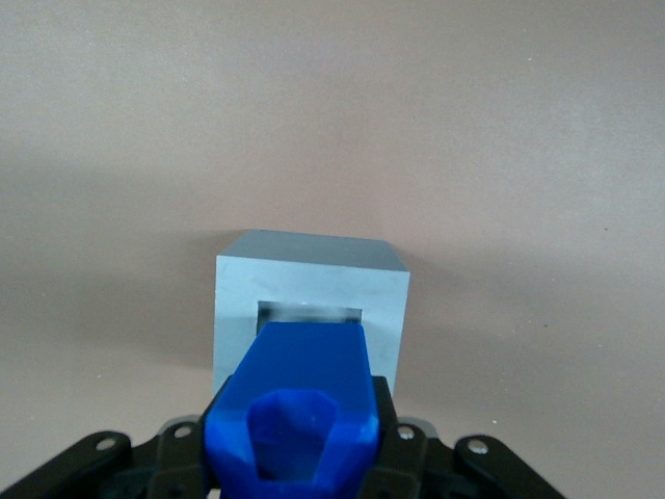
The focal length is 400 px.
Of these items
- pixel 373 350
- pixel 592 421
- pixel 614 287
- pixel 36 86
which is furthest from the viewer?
pixel 592 421

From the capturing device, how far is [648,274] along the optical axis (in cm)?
27.6

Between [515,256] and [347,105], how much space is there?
5.87 inches

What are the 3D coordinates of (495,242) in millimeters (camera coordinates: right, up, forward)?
(105, 5, 266)

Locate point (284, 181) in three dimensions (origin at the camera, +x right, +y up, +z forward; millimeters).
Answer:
(-33, 43, 253)

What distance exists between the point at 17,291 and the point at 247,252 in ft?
0.600

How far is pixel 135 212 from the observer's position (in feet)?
0.832

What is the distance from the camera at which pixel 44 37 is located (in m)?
0.230

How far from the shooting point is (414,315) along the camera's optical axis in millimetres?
275

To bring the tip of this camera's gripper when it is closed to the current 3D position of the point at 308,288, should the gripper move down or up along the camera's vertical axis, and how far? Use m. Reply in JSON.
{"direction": "up", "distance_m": 0.036}

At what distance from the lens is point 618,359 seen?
28.8 centimetres

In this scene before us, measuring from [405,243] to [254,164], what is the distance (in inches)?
4.32

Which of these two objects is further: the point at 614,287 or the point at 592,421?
the point at 592,421

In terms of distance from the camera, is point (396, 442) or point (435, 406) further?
point (435, 406)

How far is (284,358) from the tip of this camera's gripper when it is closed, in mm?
23

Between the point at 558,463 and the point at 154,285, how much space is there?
32.6cm

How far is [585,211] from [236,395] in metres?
0.255

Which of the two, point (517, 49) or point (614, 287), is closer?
point (517, 49)

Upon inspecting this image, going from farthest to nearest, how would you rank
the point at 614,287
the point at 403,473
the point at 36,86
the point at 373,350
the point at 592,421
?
1. the point at 592,421
2. the point at 614,287
3. the point at 36,86
4. the point at 373,350
5. the point at 403,473

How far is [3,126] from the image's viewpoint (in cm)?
24.0

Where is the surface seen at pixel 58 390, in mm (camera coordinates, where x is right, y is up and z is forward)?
(-195, -98, 278)

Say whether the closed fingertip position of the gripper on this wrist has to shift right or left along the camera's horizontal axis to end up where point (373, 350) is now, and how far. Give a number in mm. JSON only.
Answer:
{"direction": "right", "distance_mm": 27}

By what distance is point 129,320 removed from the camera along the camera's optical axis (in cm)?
26.9

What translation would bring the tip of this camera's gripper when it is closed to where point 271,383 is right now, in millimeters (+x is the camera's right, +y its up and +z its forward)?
(-10, 13, -34)

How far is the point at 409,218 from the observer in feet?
0.856

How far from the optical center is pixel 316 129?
0.810 ft

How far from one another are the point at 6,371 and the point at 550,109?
0.401 meters
